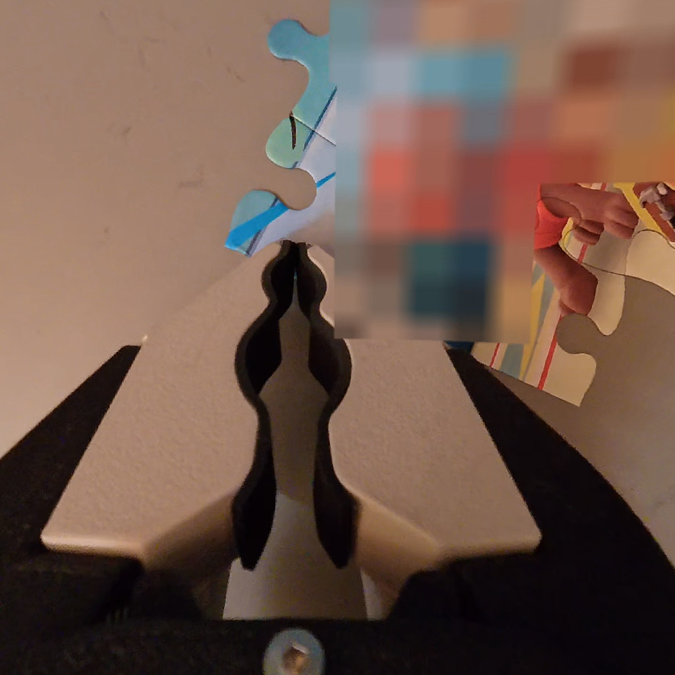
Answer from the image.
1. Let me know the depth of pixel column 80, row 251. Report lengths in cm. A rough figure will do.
Roughly 14 centimeters
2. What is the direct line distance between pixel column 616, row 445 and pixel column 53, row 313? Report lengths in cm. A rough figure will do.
Roughly 17 centimeters
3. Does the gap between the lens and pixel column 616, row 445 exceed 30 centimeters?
No
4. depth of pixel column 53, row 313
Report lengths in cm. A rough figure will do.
Roughly 14 centimeters
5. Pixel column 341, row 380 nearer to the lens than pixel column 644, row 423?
Yes
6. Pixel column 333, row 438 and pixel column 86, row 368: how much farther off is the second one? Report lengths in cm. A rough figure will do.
Roughly 6 centimeters
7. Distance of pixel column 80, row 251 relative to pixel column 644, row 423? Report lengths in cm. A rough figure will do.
Roughly 18 centimeters
